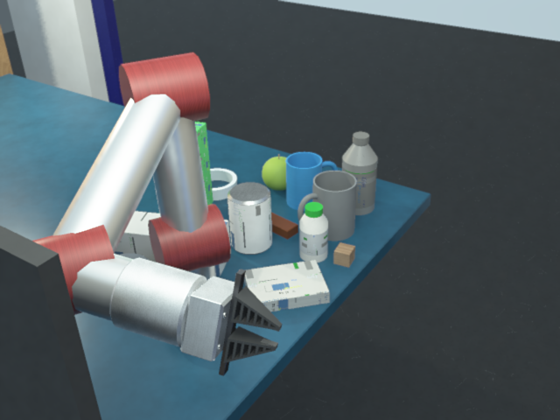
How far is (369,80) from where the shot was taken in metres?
4.300

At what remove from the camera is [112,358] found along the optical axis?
0.912 metres

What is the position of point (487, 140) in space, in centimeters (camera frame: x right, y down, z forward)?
(114.8, -38.4, 348.8)

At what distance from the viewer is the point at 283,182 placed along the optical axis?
1269 millimetres

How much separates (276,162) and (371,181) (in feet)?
0.668

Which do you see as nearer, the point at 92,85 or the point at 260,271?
the point at 260,271

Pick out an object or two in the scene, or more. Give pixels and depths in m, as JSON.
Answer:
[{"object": "block", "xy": [344, 255], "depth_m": 1.069}, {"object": "box", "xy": [288, 285], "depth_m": 1.006}]

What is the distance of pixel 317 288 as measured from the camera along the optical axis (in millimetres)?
999

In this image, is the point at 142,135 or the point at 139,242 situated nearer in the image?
the point at 142,135

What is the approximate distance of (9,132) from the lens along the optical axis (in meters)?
1.582

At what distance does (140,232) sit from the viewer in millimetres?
1060

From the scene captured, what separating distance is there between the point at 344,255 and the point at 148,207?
0.426m

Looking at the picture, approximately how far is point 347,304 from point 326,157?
1.191 meters

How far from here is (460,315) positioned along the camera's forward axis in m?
2.289

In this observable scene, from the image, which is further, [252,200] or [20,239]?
[252,200]

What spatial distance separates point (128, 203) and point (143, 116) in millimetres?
113

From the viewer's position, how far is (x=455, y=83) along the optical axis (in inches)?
166.16

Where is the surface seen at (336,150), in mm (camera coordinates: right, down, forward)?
(306, -320, 3424)
